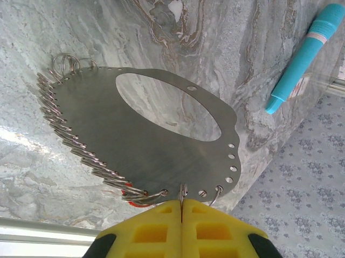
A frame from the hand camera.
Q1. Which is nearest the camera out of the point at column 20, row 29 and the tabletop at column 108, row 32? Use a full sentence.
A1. Comparing the point at column 20, row 29 and the tabletop at column 108, row 32, the smaller distance from the camera belongs to the point at column 20, row 29.

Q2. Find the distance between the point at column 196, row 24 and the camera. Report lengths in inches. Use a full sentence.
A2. The z-distance from the camera to the point at column 196, row 24 is 10.1 inches.

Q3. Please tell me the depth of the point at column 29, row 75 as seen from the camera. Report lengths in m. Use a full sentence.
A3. The camera sees the point at column 29, row 75 at a depth of 0.177 meters.

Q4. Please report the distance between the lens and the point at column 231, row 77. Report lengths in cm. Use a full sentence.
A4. The range from the camera to the point at column 231, row 77 is 34.8 centimeters.

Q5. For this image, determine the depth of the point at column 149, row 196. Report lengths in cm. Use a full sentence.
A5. The range from the camera to the point at column 149, row 196 is 10.2 centimeters.

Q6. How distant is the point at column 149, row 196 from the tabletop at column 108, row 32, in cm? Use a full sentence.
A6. The point at column 149, row 196 lies at a distance from the tabletop at column 108, row 32 of about 16.7 centimeters.

